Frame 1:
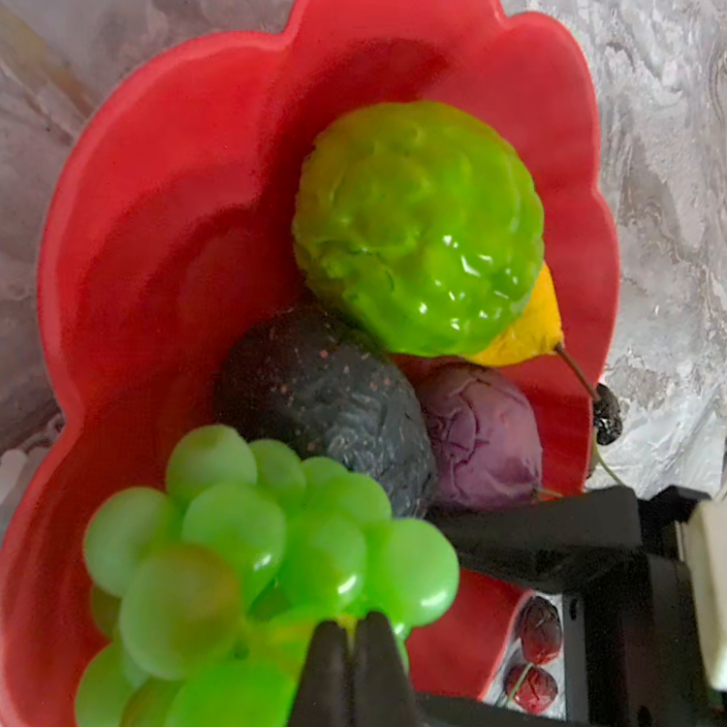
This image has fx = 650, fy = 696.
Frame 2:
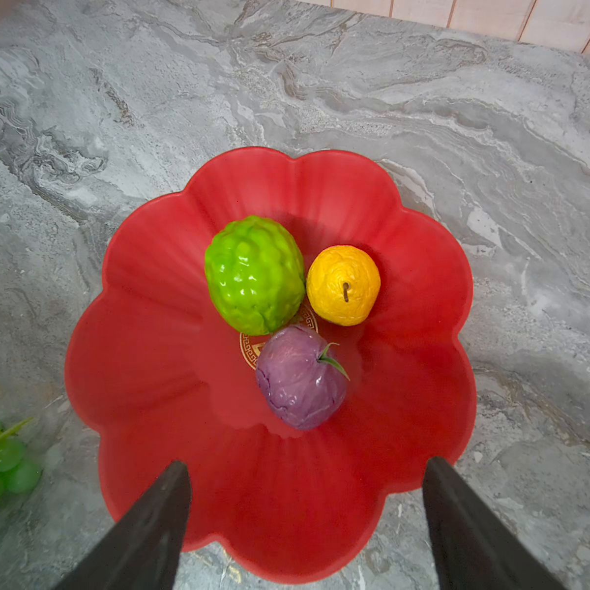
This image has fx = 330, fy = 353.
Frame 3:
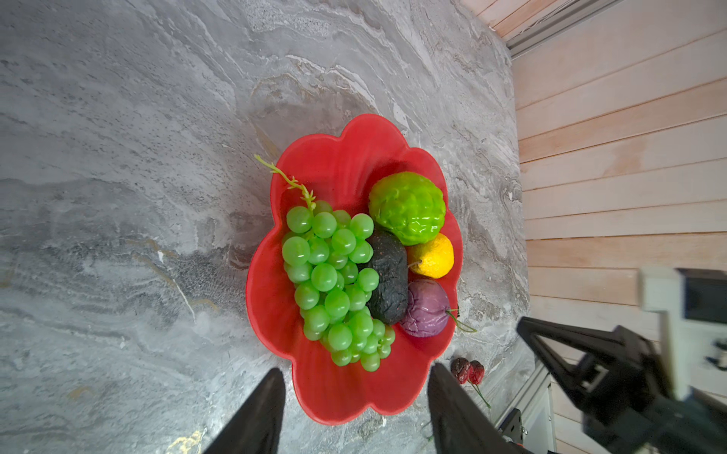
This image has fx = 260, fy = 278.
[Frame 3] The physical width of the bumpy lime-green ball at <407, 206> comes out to 7.5 cm.
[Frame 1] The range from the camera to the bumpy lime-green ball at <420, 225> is 16.5 cm.
